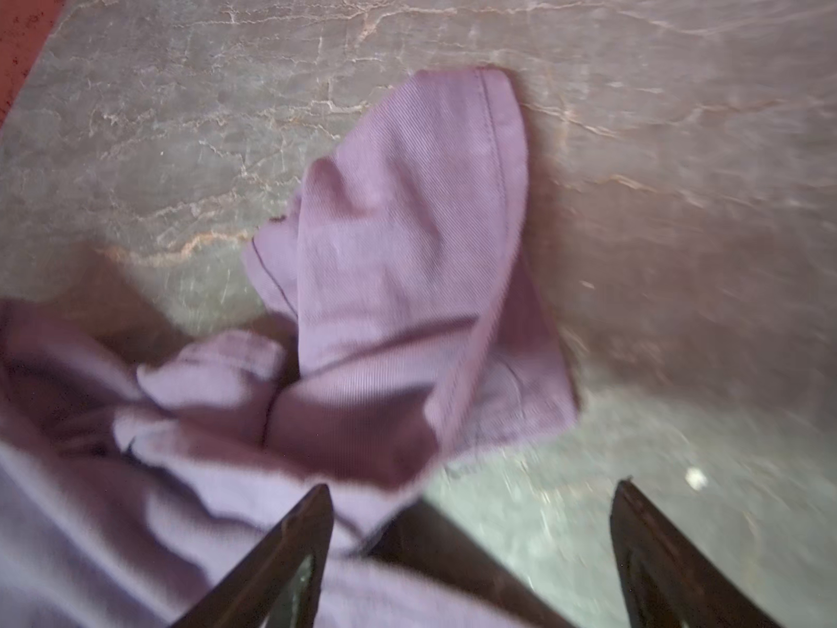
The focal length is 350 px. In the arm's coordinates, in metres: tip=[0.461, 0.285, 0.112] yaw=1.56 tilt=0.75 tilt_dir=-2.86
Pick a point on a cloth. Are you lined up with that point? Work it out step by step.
Cloth: pixel (135, 472)
Spot straight below the gripper: (515, 460)
Error right in the image ≈ -0.202 m
Error up in the image ≈ -0.009 m
Image right, in the arm's axes = (cos(yaw), sin(yaw)) = (cos(1.56), sin(1.56)) = (0.011, 1.000)
Image up, in the arm's axes = (-sin(yaw), cos(yaw)) = (-1.000, 0.011)
Move = error right · image right + error up · image up = -0.202 · (0.011, 1.000) + (-0.009) · (-1.000, 0.011) = (0.007, -0.202) m
Target = tip + move = (0.461, 0.285) + (0.007, -0.202) = (0.468, 0.083) m
Length of the move = √(0.007² + (-0.202)²) = 0.202 m
Lined up (within 0.02 m)? 0.202 ≥ 0.02, so no
